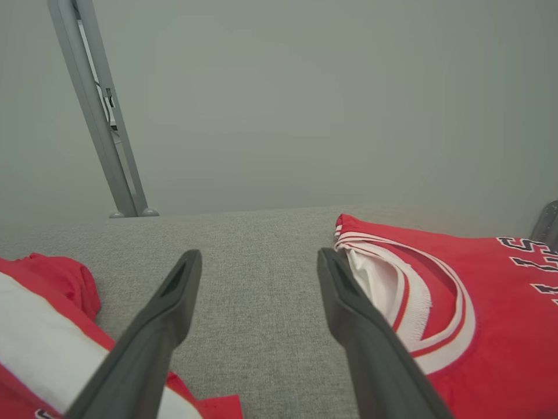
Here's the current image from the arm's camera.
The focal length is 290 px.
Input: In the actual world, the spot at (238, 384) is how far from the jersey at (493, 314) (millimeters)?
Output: ~169 millimeters
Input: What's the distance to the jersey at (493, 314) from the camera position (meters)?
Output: ~0.189 meters
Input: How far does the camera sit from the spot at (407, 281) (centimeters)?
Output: ~18.7 centimeters
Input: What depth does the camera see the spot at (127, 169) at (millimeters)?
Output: ~617 millimeters
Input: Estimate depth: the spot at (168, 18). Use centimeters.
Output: ~50.2 centimeters
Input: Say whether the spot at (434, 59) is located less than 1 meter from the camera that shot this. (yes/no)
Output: Yes
